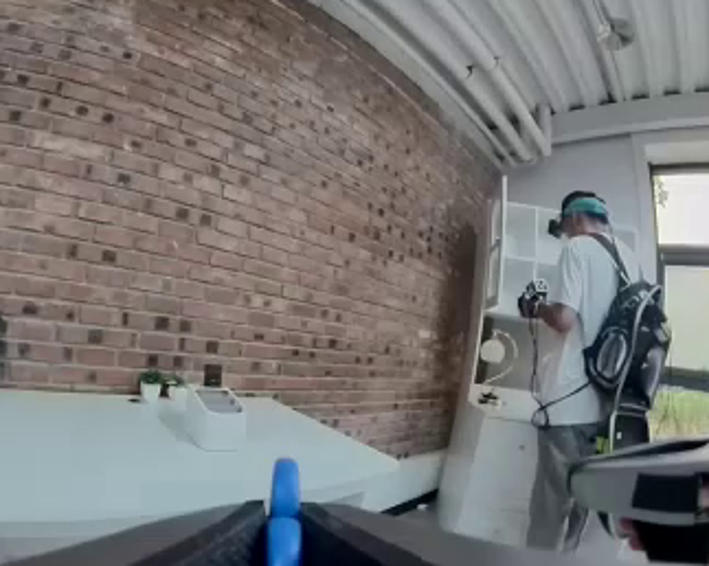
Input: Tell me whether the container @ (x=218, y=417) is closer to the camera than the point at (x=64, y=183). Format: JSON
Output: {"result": true}
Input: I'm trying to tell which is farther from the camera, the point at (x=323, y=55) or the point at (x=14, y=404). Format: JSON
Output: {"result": "point at (x=323, y=55)"}
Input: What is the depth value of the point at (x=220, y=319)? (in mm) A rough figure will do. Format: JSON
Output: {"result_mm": 1045}
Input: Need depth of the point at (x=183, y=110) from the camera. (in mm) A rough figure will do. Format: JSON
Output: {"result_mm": 980}
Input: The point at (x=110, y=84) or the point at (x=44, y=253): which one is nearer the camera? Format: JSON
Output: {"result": "point at (x=44, y=253)"}
